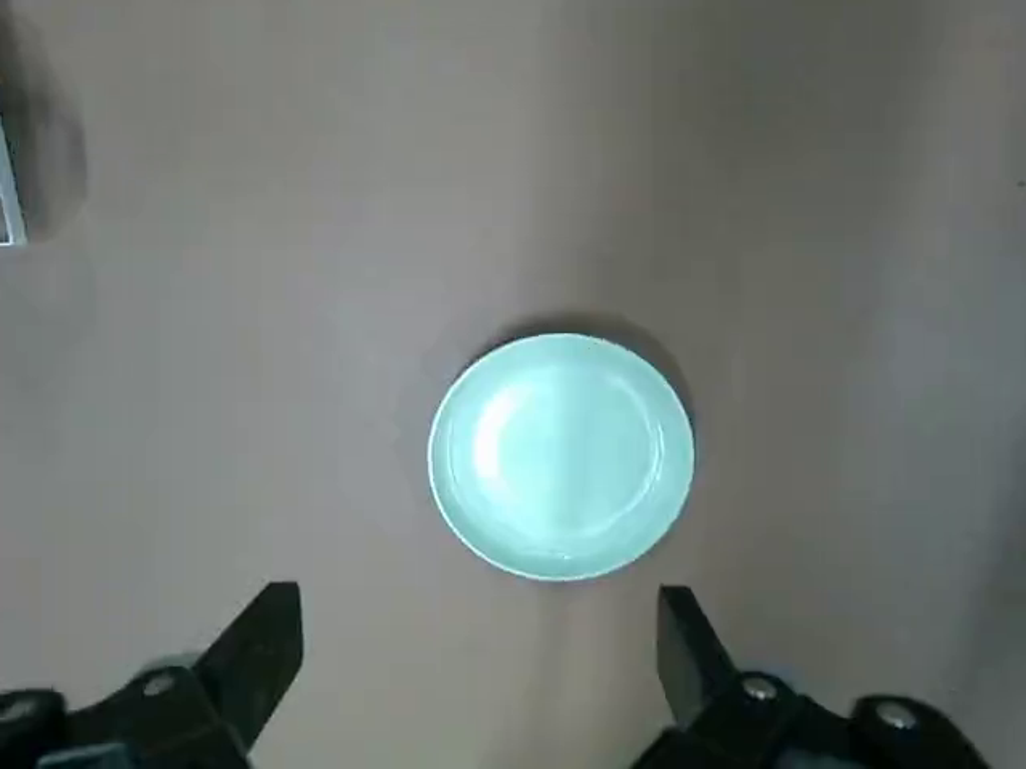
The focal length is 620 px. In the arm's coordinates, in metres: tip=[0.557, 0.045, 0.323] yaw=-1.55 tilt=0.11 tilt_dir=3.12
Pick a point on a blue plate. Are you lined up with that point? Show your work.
Blue plate: at (561, 444)
Where the gripper would land: (513, 360)
Offset right in the picture ≈ 0.037 m
Offset up in the picture ≈ -0.068 m
Picture right, in the arm's axes = (cos(yaw), sin(yaw)) = (cos(-1.55), sin(-1.55)) = (0.021, -1.000)
Picture up, in the arm's axes = (-sin(yaw), cos(yaw)) = (1.000, 0.021)
Move = offset right × picture right + offset up × picture up = 0.037 × (0.021, -1.000) + (-0.068) × (1.000, 0.021) = (-0.067, -0.038) m
New position = tip + move = (0.557, 0.045) + (-0.067, -0.038) = (0.490, 0.007) m
Length of the move = √((-0.067)² + (-0.038)²) = 0.077 m
Lined up (within 0.02 m)? 0.077 ≥ 0.02, so no
